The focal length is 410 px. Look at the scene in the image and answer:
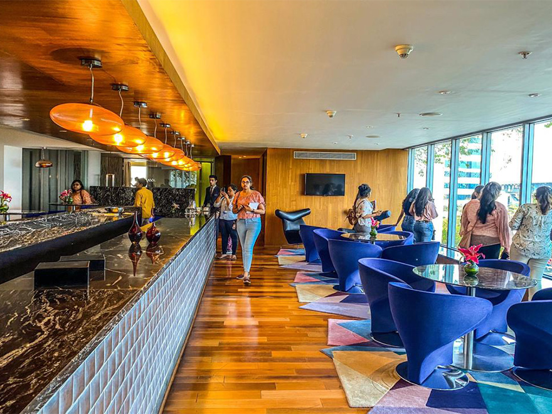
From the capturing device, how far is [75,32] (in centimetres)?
242

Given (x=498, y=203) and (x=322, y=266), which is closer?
(x=498, y=203)

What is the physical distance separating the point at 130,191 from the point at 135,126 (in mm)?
4714

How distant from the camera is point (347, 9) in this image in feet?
8.10

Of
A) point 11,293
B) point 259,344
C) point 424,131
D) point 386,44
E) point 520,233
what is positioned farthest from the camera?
point 424,131

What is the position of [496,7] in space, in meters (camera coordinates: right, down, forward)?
(1.31, -1.19, 2.41)

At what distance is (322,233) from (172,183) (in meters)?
7.04

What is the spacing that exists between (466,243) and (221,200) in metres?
4.65

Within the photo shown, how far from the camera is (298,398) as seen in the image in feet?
9.72

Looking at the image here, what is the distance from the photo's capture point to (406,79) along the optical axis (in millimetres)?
3986

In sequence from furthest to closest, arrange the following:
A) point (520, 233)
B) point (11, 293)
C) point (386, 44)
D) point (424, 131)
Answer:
point (424, 131), point (520, 233), point (386, 44), point (11, 293)

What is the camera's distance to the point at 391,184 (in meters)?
11.0

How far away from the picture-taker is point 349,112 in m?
5.77

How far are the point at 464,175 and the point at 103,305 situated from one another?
7594 millimetres

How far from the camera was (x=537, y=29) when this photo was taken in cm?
270

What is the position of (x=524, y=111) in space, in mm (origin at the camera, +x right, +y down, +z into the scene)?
(3342, -1277, 5436)

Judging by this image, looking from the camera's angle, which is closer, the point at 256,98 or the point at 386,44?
the point at 386,44

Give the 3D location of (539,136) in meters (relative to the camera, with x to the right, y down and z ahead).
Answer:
(3.88, -1.04, 5.96)

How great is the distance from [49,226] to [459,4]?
397 centimetres

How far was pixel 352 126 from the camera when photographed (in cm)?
698

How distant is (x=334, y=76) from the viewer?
3952 millimetres

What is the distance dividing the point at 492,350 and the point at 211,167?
10587mm

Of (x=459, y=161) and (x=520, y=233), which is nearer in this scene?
(x=520, y=233)
